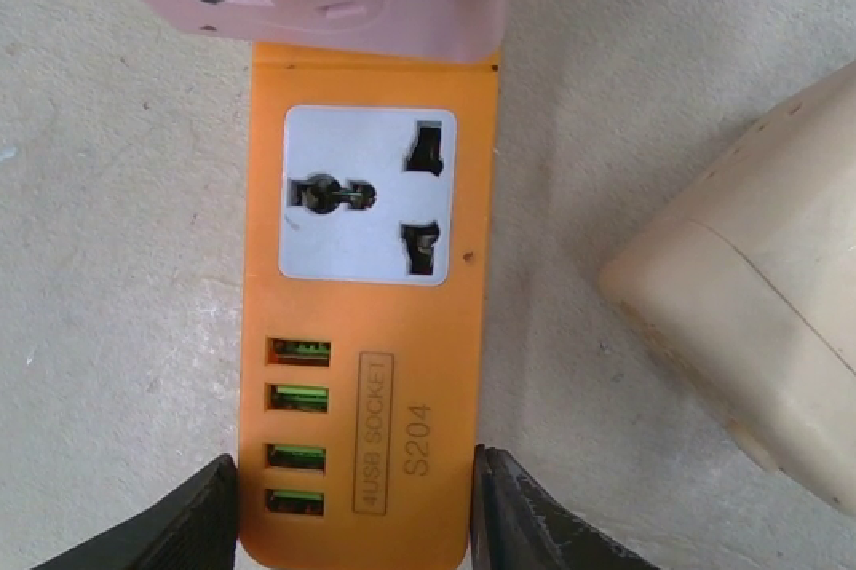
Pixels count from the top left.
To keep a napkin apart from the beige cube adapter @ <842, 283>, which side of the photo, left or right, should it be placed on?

left

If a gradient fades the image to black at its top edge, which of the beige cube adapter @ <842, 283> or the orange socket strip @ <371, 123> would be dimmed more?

the orange socket strip

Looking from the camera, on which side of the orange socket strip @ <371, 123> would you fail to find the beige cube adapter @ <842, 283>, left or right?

left

